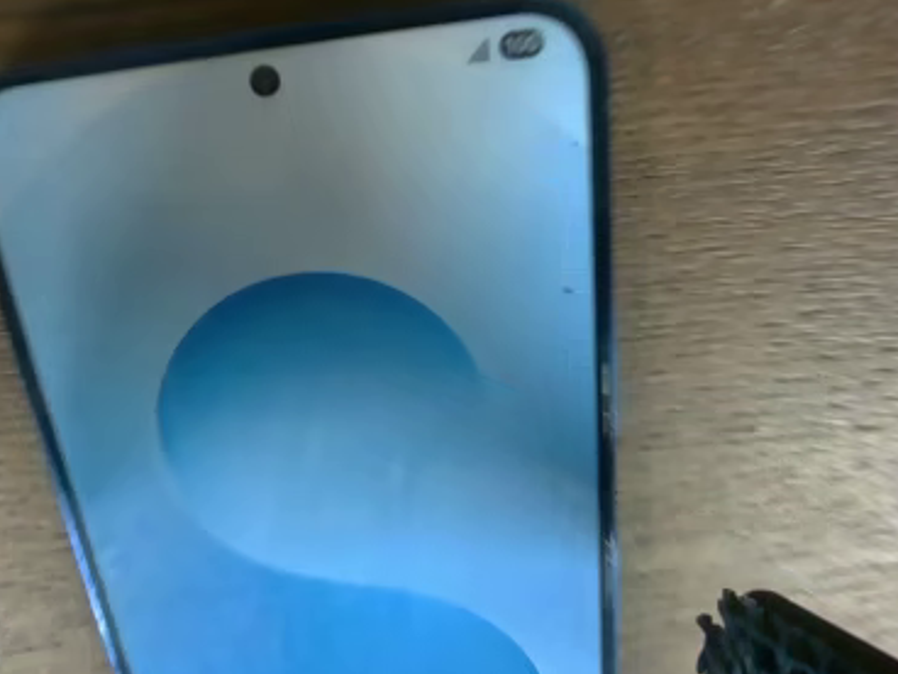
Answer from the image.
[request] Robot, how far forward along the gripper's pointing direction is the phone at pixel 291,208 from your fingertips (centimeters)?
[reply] 2.1 cm
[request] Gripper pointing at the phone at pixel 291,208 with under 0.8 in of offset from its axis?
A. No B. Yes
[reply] A.
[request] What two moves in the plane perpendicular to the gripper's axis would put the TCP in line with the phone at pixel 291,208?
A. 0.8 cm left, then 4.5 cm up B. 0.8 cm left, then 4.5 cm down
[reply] A.
